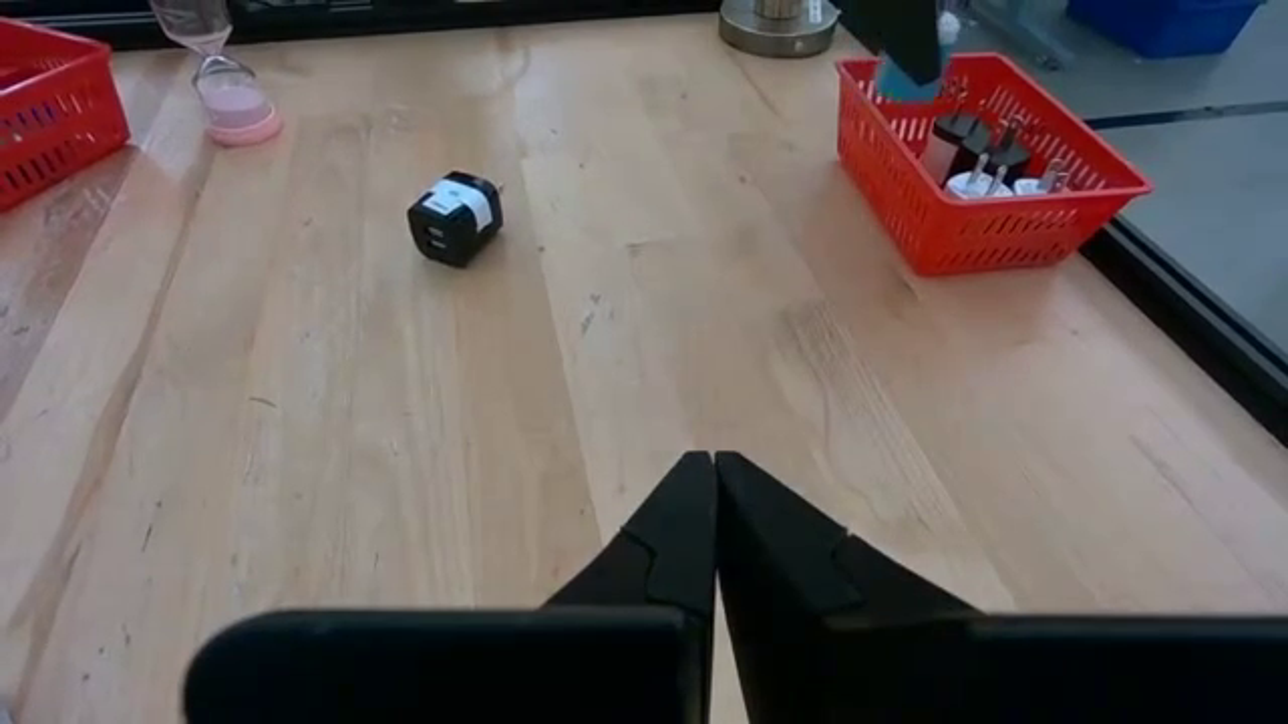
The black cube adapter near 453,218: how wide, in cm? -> ~5.0 cm
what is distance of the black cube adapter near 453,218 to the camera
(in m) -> ~0.324 m
